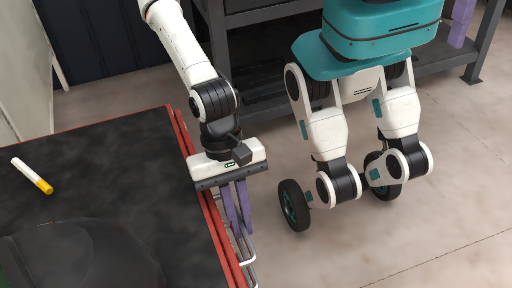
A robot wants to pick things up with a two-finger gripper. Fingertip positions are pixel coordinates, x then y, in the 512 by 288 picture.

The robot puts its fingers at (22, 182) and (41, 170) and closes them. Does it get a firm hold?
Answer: Yes

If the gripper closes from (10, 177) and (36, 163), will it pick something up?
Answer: Yes

